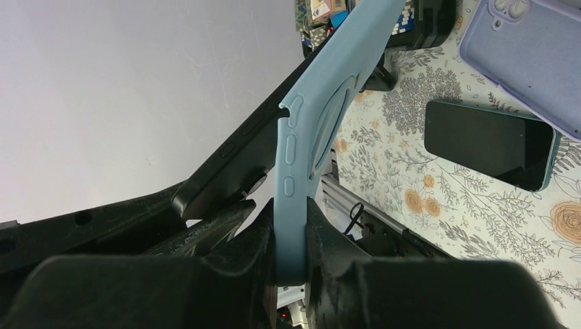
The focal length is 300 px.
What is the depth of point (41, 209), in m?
0.613
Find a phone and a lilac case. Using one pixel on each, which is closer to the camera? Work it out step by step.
Phone: pixel (501, 143), depth: about 29.4 cm
Lilac case: pixel (521, 40), depth: about 25.7 cm
Comparison: 25.7 < 29.4
Answer: lilac case
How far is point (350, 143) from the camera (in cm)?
61.5
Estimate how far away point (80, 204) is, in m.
0.637
